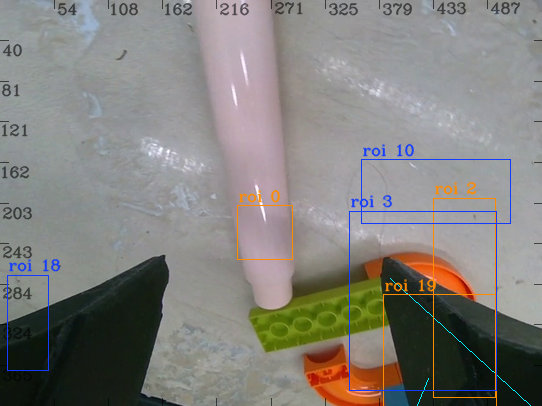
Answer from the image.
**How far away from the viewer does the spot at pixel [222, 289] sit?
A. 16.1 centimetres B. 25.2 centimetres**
B

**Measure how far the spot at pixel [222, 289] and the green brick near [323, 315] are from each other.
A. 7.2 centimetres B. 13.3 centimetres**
A

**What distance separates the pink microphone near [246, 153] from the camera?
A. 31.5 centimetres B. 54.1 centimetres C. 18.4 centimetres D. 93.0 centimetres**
C

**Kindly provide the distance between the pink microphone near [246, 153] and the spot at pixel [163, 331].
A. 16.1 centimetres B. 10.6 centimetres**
A

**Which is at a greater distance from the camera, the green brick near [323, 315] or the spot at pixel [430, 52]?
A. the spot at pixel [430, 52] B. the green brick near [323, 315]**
B

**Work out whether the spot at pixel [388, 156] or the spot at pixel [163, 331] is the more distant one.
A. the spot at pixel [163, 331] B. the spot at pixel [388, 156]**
A

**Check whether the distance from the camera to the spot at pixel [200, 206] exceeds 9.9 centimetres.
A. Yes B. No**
A

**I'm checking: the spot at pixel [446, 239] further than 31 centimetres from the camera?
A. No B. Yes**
A

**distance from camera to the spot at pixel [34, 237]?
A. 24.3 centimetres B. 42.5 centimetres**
A

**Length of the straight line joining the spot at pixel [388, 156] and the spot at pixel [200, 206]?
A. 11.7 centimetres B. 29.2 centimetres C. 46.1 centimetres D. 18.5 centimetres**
A

